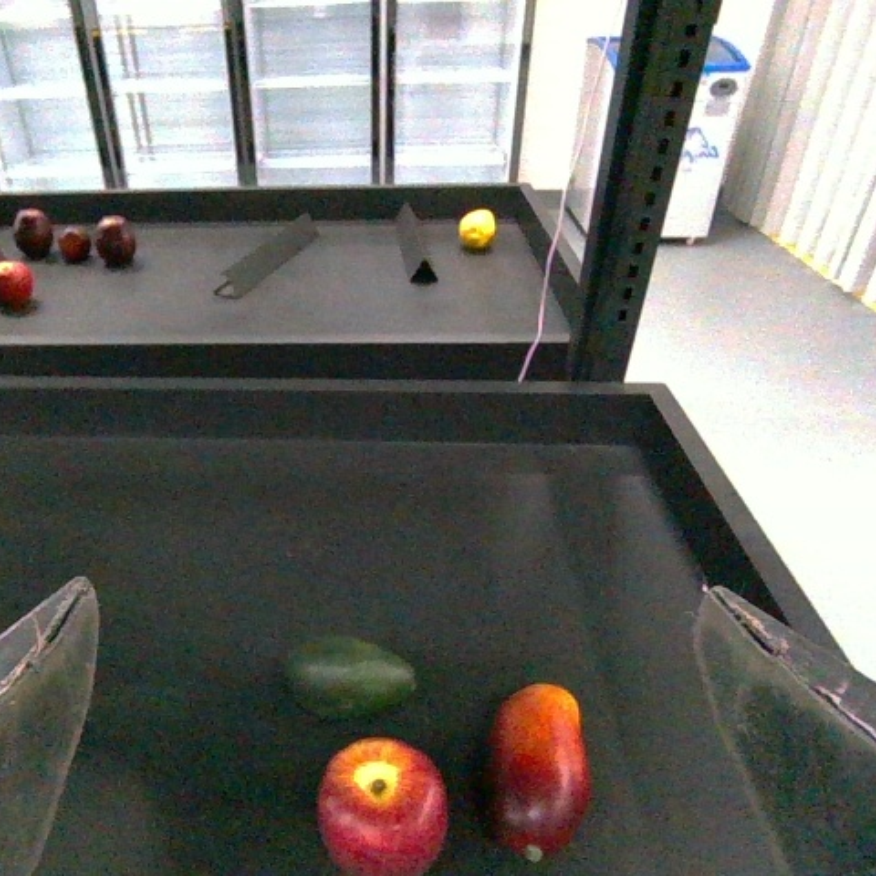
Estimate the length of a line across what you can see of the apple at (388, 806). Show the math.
True size ≈ 7.8 cm
Opposite edges: (318, 806), (448, 806)
Apparent size = 448 − 318 = 130 px
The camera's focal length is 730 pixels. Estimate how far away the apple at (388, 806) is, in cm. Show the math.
Distance from the camera = focal length × true size ÷ apparent size = 730 × 7.8 ÷ 130 = 43.8 cm
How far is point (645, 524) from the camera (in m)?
0.73
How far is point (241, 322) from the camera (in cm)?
114.8
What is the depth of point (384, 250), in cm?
141.4
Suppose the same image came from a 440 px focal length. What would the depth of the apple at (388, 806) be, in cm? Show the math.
Distance from the camera = focal length × true size ÷ apparent size = 440 × 7.8 ÷ 130 = 26.4 cm
